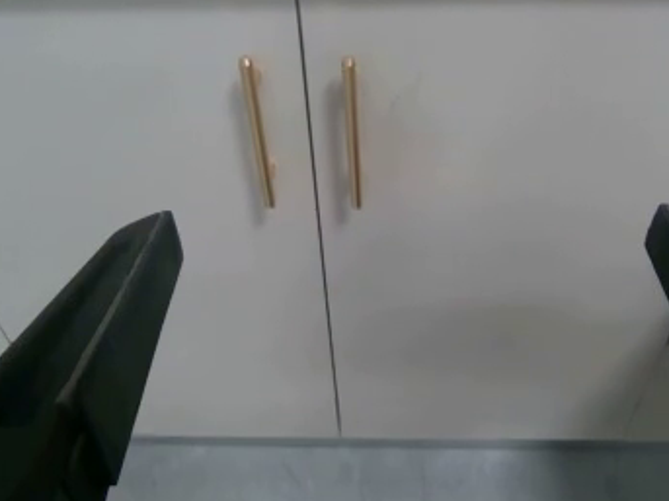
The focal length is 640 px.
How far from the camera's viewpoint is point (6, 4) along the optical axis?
0.503m

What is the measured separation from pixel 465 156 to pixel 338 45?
16.0 centimetres

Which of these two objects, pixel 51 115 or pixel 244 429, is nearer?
pixel 51 115

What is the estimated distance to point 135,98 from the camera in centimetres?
55.8

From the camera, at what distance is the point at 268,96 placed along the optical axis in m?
0.556

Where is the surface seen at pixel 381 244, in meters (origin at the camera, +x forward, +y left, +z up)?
(0.674, -0.050, 0.006)

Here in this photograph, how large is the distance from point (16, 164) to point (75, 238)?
0.098 m

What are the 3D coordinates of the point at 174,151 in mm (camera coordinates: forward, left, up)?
(597, 147, 91)

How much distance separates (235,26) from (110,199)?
230mm

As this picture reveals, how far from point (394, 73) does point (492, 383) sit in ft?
1.581

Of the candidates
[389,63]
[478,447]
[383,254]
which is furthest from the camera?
[478,447]

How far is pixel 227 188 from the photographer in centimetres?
62.5

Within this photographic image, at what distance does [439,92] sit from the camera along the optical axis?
0.544m

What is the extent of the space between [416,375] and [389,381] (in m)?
0.039

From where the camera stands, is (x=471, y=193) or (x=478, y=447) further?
(x=478, y=447)

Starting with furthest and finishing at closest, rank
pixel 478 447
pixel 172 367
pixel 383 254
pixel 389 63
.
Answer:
pixel 478 447 → pixel 172 367 → pixel 383 254 → pixel 389 63

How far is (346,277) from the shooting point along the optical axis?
71.0 cm

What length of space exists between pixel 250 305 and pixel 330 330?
10.4 centimetres

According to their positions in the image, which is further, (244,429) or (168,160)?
(244,429)

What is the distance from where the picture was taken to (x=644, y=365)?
80.7 centimetres

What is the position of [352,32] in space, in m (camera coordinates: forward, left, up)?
(0.510, -0.014, 0.174)

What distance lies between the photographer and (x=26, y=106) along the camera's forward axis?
56.6cm

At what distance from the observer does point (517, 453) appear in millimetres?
1039
